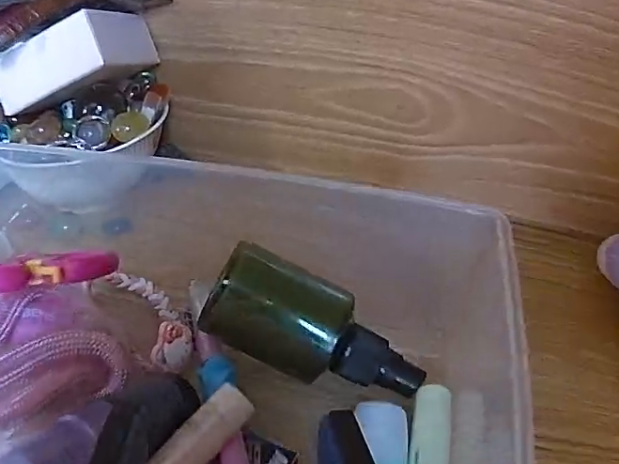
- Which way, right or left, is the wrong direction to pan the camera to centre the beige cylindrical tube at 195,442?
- right
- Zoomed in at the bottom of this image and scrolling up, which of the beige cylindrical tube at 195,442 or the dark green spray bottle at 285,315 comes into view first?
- the beige cylindrical tube
